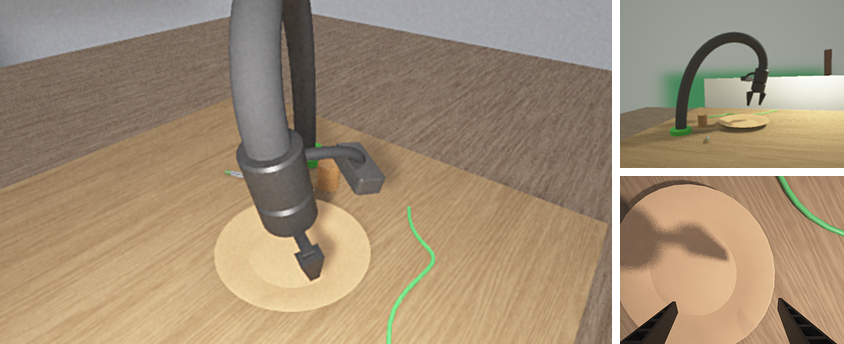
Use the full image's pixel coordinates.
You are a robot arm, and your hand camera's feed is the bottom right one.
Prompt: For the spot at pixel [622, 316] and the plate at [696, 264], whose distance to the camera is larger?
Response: the spot at pixel [622, 316]

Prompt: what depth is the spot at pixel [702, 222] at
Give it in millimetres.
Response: 194 millimetres

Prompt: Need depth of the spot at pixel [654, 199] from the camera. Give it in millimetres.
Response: 187 millimetres

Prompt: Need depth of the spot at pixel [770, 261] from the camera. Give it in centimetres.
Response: 17.5 centimetres

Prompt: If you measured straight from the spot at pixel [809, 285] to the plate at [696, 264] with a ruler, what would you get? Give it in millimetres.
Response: 167 millimetres

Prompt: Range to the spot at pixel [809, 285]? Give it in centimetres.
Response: 19.3 centimetres

